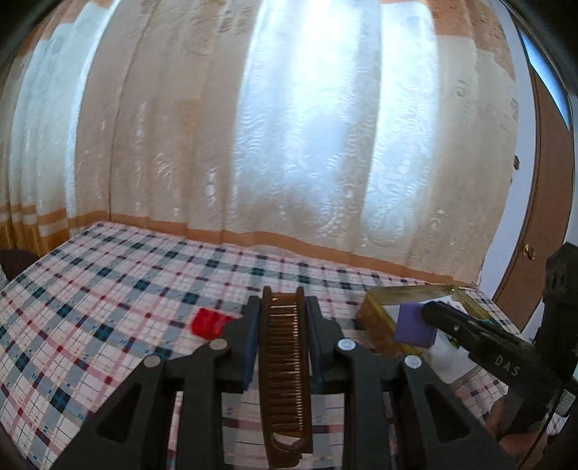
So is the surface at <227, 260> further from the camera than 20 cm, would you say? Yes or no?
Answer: yes
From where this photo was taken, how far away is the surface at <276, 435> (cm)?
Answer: 6.7 cm
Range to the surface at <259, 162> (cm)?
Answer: 39.2 cm
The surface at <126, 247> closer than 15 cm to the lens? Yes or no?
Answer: no
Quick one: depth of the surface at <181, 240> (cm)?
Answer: 43.6 cm
